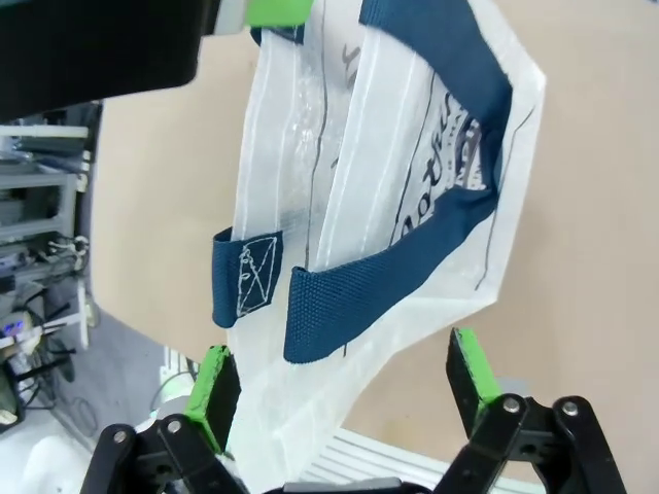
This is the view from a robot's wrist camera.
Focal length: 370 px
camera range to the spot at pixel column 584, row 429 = 7 centimeters
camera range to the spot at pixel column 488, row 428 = 8 centimeters
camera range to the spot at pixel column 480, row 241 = 33 centimeters
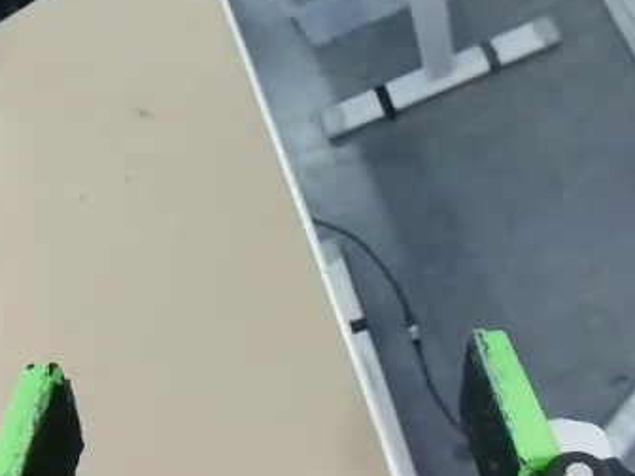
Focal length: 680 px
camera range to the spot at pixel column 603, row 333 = 113 centimeters
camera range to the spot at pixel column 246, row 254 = 39 centimeters
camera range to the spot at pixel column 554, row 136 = 125 centimeters
